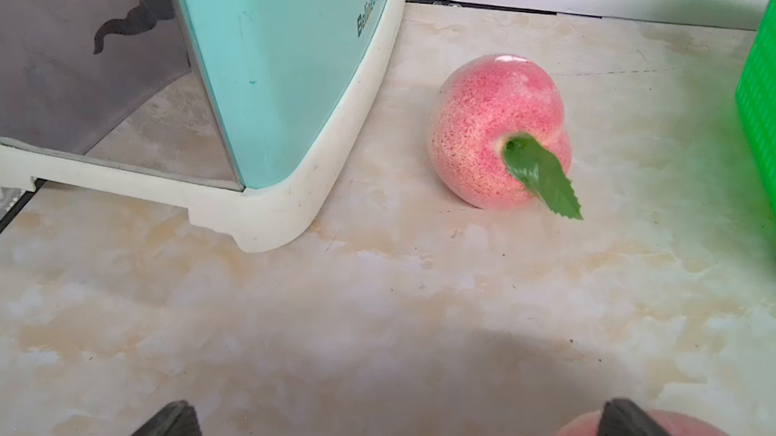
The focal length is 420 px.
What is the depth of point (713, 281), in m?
0.206
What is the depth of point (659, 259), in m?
0.213
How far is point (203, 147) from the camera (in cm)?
17.7
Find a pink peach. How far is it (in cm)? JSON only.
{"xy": [500, 98], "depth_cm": 18.7}
